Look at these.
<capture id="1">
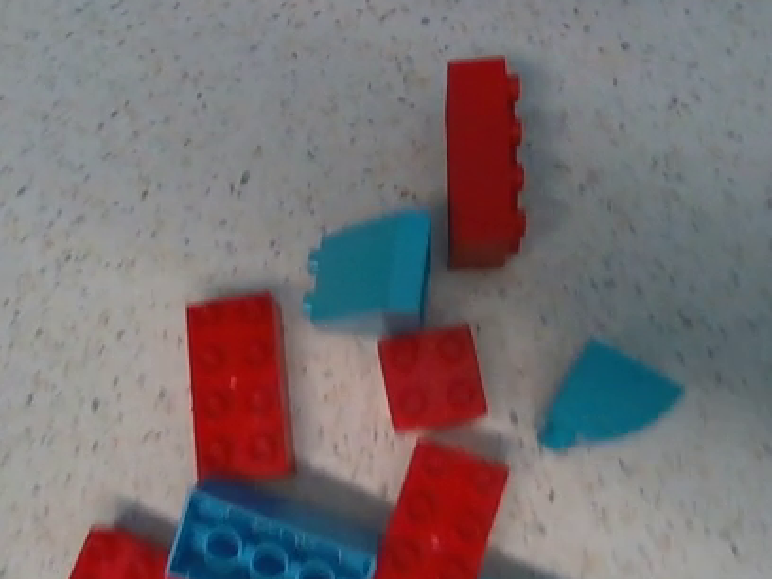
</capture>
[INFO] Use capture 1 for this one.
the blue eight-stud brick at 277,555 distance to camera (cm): 24.5
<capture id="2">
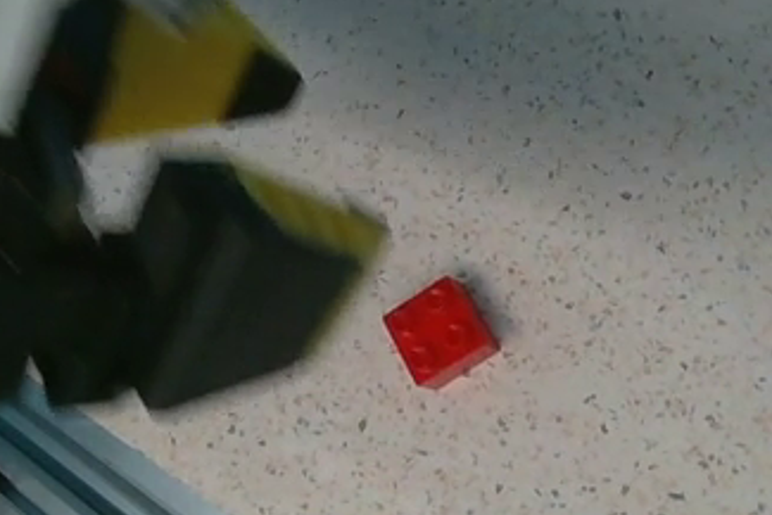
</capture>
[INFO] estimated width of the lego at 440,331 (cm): 3.7
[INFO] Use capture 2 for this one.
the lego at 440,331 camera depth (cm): 35.1
